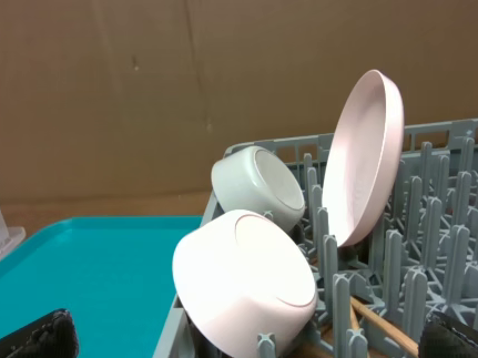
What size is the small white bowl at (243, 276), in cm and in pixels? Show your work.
Real span ≈ 10.3 cm
Edge pixels: (209, 222), (282, 350)
Apparent span = sqrt((282 - 209)^2 + (350 - 222)^2) = 147 px
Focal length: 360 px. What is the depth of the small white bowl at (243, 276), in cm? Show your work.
Distance = focal length * real span / apparent span = 360 * 10.3 / 147 = 25.2 cm
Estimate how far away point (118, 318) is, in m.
0.37
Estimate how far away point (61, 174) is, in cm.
69.2
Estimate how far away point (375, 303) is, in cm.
33.1
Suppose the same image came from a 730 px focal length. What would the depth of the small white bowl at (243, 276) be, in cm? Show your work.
Distance = focal length * real span / apparent span = 730 * 10.3 / 147 = 51.1 cm
